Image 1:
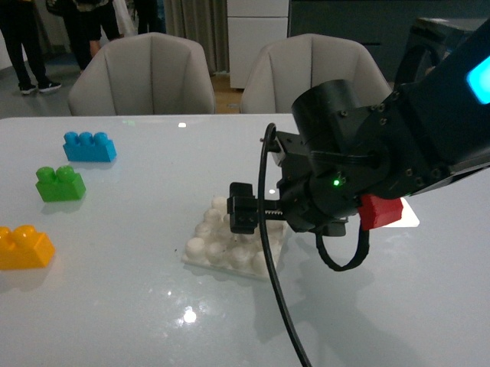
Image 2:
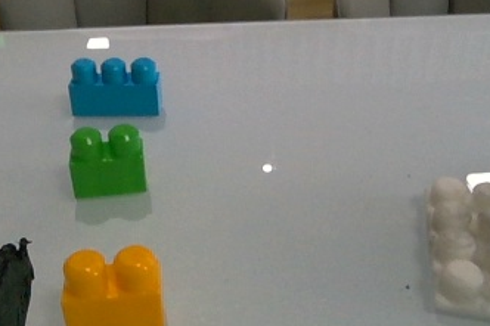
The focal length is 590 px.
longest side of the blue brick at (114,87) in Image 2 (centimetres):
9.8
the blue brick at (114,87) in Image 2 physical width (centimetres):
6.4
